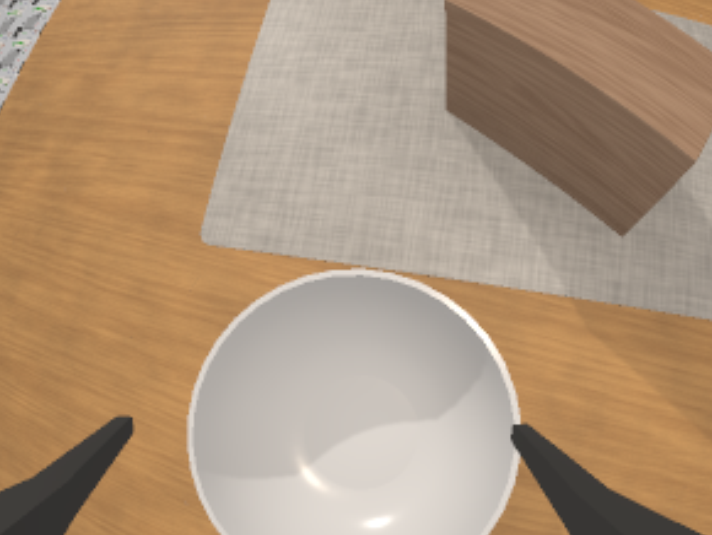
To point the jaws dead-on at the block, how much should they move horizontally and vertically in the end effector's frame in cm? Digits only. Positive means right and up.
Answer: (10.8, 11.4)
Which is closer to the manipulator's fingertips, the bowl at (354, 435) or pixel (529, 349)?
Answer: bowl
The gripper tips — how far from pixel (114, 50) in cm? Digits only.
Answer: 38.1
How far forward is the block, measured from the fingertips along where the gripper points in cm? Digits only.
Answer: 7.5
